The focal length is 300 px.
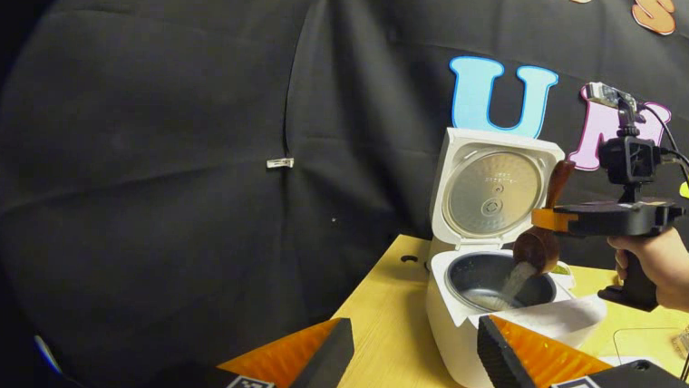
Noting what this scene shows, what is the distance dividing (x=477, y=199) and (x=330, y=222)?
0.615 metres

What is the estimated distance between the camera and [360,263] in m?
1.049

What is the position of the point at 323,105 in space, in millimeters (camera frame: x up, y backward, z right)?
(320, -900, -79)

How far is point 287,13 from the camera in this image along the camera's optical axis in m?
0.742

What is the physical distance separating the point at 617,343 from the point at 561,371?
59.0cm

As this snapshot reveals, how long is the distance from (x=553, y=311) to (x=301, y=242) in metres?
0.870

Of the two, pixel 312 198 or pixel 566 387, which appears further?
pixel 312 198

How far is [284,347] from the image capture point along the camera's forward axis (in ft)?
0.378

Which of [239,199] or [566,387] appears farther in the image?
[239,199]

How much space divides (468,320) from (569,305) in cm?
16.3

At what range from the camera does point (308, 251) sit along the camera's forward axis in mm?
1050

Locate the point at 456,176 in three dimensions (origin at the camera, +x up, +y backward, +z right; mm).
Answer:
(34, -459, 186)

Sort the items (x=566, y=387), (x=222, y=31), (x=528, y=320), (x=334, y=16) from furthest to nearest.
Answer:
1. (x=334, y=16)
2. (x=222, y=31)
3. (x=528, y=320)
4. (x=566, y=387)

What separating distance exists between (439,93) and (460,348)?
0.748 m

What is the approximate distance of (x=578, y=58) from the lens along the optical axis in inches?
22.07

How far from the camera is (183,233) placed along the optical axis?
26.05 inches

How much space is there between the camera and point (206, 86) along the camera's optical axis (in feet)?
2.045

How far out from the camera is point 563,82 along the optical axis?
1.994 feet

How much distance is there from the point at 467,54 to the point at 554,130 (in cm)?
37.0

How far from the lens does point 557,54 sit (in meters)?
0.588

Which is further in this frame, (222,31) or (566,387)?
(222,31)

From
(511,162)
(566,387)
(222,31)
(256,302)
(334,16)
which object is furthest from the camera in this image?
(256,302)

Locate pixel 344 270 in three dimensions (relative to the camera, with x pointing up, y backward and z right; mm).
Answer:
(-330, -1076, -7)
